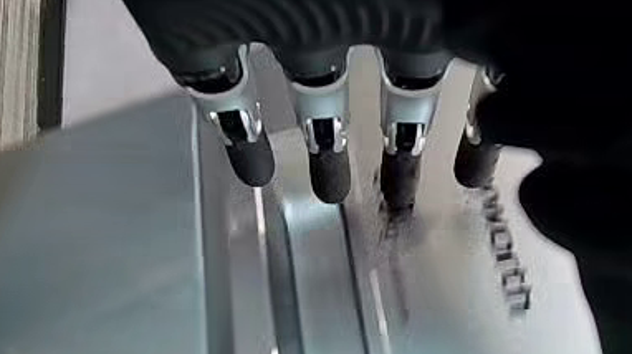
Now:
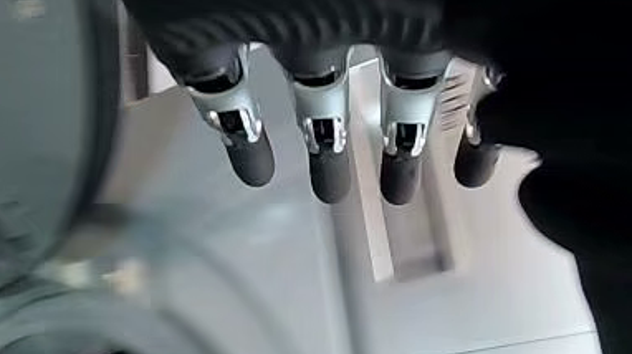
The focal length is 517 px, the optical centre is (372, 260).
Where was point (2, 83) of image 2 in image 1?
out of view
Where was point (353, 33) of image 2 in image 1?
on the gripper
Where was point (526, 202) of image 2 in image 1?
on the gripper
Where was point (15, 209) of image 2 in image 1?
out of view
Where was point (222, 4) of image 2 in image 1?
on the gripper
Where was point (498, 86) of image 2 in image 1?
on the gripper
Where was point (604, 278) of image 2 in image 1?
on the gripper
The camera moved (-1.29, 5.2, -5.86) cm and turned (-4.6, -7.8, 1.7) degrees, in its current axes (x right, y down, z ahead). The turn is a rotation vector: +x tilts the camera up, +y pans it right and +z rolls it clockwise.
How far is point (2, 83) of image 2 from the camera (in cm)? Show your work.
In image 1: out of view, so can't triangulate
Depth ≈ 23.2 cm
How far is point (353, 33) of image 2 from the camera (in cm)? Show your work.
In image 1: it moves with the camera, so can't triangulate
Depth ≈ 7.5 cm
